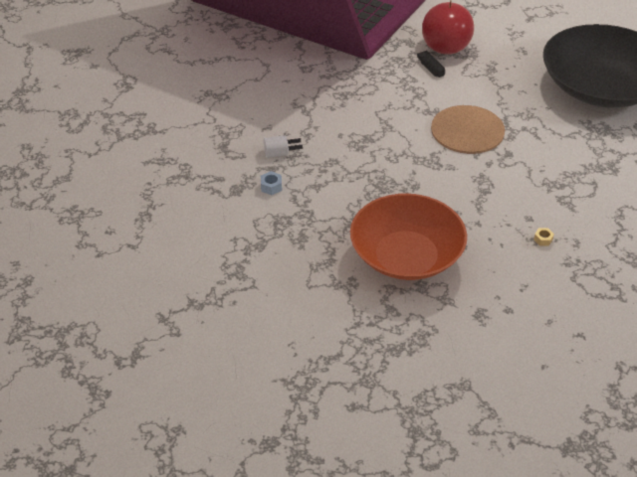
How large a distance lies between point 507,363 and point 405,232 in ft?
0.690

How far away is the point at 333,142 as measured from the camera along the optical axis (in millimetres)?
1261

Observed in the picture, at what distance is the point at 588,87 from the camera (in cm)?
133.1

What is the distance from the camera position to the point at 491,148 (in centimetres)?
124.6

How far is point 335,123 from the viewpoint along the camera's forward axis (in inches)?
50.71

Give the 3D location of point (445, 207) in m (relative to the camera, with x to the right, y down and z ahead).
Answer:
(0.146, -0.036, 1.124)

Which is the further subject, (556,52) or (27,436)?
(556,52)

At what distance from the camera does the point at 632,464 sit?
927 mm

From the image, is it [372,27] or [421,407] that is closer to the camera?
[421,407]

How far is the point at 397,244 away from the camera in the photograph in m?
1.126

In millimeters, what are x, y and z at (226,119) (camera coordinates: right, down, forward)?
(-122, -158, 1296)

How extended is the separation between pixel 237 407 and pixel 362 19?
0.693m

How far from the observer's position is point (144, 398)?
984mm

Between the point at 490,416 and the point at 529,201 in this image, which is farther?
the point at 529,201

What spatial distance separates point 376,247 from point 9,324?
0.415 meters

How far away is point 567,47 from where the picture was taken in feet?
4.474

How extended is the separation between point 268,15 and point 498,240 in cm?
51.2
